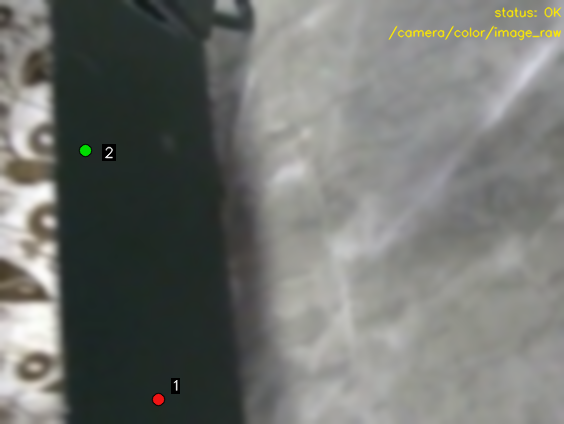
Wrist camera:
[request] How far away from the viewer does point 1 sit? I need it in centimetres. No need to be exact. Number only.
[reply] 18
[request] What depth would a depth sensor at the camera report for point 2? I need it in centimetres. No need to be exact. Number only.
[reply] 18
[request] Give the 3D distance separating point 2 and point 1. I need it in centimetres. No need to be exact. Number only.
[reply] 5
